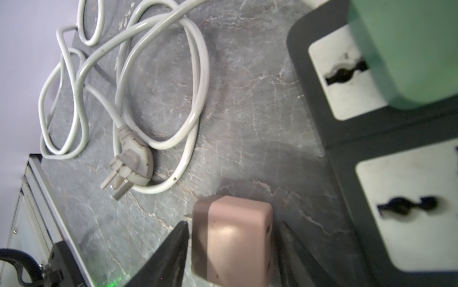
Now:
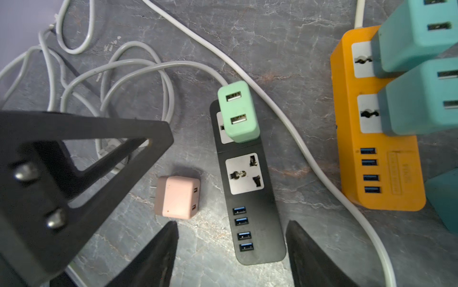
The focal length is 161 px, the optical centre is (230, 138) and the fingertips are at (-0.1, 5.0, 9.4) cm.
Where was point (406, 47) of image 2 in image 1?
out of view
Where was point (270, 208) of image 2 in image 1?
out of view
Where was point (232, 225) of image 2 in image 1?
out of view
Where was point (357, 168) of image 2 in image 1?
out of view
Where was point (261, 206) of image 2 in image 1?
out of view
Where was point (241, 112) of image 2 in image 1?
out of view
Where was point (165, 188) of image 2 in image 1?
[208, 227]
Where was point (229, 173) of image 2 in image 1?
[374, 199]
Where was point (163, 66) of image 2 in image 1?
[184, 9]
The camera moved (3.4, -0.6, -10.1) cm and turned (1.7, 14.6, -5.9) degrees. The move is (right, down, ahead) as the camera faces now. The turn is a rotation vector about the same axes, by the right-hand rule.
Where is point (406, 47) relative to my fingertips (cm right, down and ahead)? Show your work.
Match in image 1: out of view, so can't triangulate
Depth ≈ 11.5 cm
Right of the camera ≈ 12.6 cm
Down from the camera ≈ -6.1 cm
From the fingertips = (right, down, depth) - fingertips = (12.6, -6.1, 11.5) - (-0.1, 5.0, 9.4) = (12.7, -11.1, 2.1) cm
Between the fingers? no
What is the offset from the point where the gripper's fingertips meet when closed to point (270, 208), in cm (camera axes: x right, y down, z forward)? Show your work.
Match in image 1: out of view, so can't triangulate
Depth ≈ 15.5 cm
Right of the camera ≈ 3.8 cm
Down from the camera ≈ 6.3 cm
From the fingertips = (right, down, depth) - fingertips = (3.8, 6.3, 15.5) - (-0.1, 5.0, 9.4) = (3.9, 1.3, 6.1) cm
Between the fingers? no
